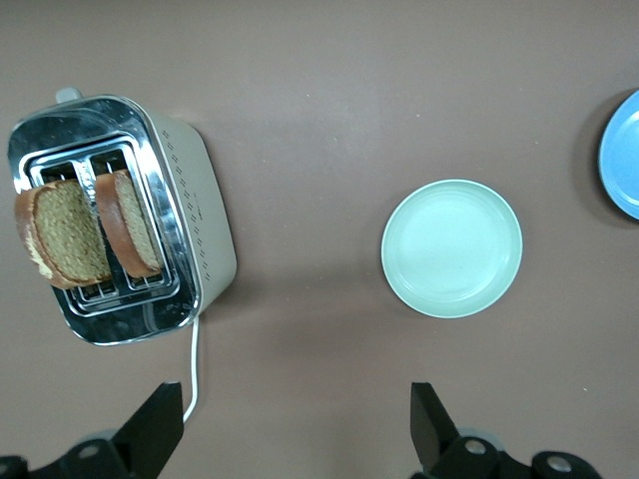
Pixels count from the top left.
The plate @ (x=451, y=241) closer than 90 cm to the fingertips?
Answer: Yes
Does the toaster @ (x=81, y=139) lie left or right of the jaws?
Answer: Left
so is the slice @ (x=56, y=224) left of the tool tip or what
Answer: Yes
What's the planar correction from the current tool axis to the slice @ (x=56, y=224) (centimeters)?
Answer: 24.3 cm left / 6.3 cm up
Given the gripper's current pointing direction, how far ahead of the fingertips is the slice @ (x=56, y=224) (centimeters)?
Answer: 20.6 cm
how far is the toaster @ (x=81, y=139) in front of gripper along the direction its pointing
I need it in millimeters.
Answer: 221 mm
